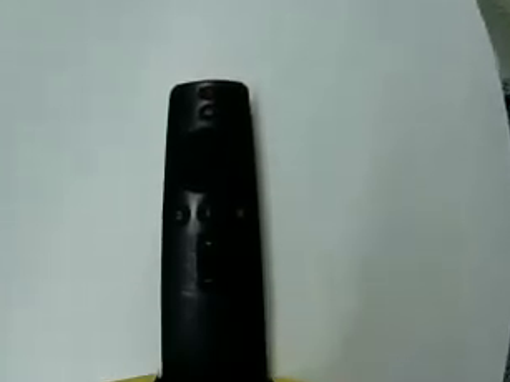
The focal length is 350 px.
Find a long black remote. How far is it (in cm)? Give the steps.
Pixel: (211, 251)
Edge pixels: (161, 266), (263, 257)
Size in pixels = sqrt((263 - 161)^2 + (266 - 257)^2) = 102 px
Actual size: about 3.8 cm
Distance from the camera = focal length * actual size / size in pixels = 350 * 3.8 / 102 = 13.0 cm
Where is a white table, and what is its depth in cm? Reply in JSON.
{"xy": [4, 193], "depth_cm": 15.9}
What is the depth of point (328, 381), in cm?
12.5
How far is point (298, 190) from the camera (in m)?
0.156
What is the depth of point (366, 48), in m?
0.189
